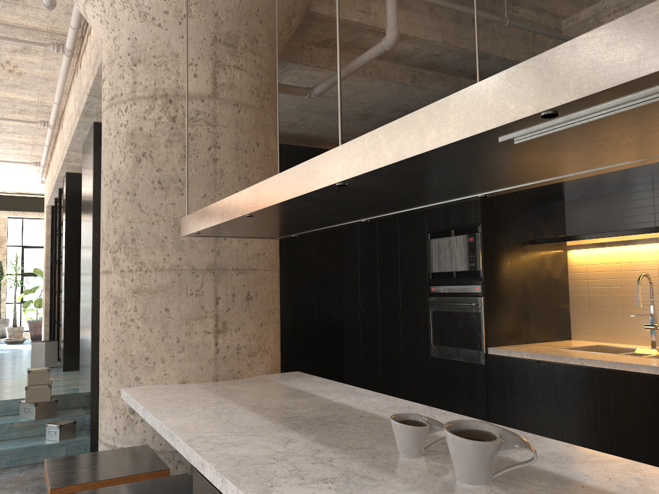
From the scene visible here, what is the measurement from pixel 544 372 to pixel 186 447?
291cm

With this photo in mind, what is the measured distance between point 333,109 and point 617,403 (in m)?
3.50

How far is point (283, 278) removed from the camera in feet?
19.9

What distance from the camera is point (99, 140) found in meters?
5.28

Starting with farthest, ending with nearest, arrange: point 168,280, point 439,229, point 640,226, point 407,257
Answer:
point 407,257, point 439,229, point 640,226, point 168,280

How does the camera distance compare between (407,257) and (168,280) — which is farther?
(407,257)

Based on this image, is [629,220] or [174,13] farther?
[629,220]

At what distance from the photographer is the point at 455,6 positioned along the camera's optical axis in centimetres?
395

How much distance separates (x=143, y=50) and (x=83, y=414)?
3.69 m

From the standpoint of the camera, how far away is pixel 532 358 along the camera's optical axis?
4093 mm

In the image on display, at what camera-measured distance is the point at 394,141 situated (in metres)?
1.22

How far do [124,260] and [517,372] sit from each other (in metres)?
2.84

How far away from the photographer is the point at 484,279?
4.52 metres

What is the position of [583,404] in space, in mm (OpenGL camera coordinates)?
(1642, -1022, -3692)

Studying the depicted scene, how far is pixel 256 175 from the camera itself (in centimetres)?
331

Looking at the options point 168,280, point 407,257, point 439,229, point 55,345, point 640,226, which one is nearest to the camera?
point 168,280

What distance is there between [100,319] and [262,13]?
6.64ft

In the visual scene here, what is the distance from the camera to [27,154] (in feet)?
29.7

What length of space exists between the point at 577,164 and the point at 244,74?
241 cm

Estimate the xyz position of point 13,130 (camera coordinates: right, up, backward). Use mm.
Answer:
(-4281, 1575, -7740)

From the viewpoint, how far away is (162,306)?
3.03m

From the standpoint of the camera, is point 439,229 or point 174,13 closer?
point 174,13

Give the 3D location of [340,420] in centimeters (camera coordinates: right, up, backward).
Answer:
(4, -64, -209)
